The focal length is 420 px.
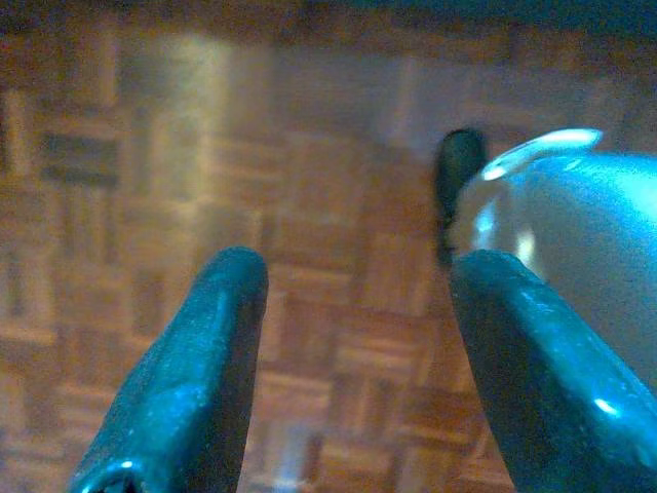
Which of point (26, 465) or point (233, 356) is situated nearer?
point (233, 356)

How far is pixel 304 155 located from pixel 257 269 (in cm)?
52.5

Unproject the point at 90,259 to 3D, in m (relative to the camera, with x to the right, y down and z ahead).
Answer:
(-0.386, 0.023, 0.664)

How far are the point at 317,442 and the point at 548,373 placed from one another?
2.457 feet

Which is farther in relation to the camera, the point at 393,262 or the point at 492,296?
the point at 393,262

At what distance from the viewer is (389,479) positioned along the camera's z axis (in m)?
0.742

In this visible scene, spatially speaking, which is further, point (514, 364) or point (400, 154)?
point (400, 154)

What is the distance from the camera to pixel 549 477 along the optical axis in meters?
0.062

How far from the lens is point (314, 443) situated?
2.399ft

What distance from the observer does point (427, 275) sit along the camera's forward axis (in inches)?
25.07

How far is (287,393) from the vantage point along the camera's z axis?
2.325ft

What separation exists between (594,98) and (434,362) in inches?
17.82

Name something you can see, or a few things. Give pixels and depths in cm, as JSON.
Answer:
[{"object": "floor", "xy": [155, 205], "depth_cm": 63.3}]

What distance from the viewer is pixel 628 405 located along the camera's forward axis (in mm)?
54

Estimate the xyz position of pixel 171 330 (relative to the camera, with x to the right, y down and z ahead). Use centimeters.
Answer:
(-2.5, 1.3, 6.4)

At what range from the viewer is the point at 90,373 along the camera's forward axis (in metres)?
0.729

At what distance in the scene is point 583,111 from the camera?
566mm

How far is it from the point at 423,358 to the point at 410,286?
0.130 meters
